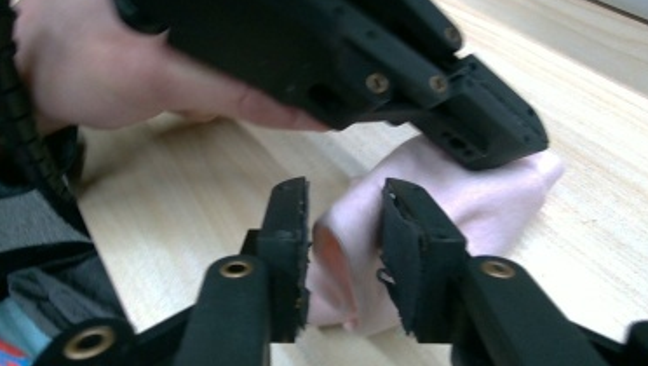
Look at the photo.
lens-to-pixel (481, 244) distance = 10.9 cm.
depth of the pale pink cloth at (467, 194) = 10.4 cm.
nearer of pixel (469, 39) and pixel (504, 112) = Pixel (504, 112).
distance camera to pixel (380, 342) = 13.3 cm.
